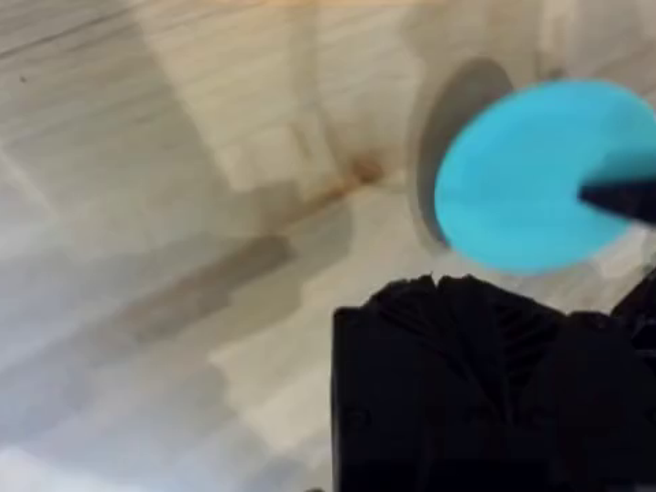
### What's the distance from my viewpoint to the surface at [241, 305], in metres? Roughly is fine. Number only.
0.23

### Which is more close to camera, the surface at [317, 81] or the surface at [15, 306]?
surface at [15, 306]

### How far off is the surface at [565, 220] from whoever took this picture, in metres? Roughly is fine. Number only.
0.28

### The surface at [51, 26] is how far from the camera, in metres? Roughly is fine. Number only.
0.14

